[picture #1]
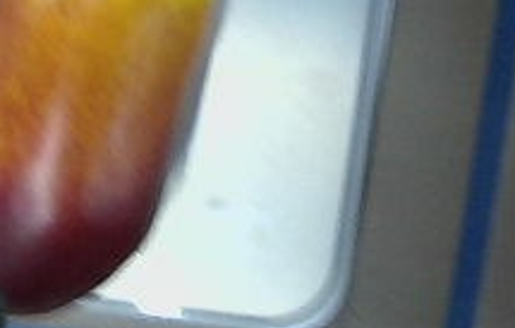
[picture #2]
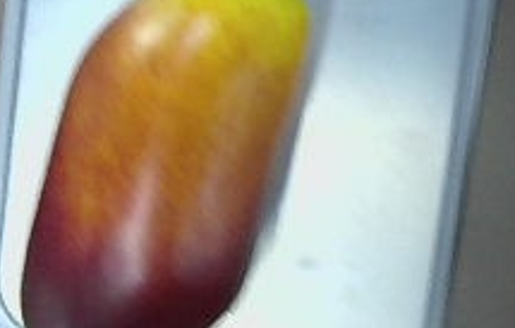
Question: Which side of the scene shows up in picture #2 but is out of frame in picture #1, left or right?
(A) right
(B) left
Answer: B

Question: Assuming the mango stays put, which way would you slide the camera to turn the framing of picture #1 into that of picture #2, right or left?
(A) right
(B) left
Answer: B

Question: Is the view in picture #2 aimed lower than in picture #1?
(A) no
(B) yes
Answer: A

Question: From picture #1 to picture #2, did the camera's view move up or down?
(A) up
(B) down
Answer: A

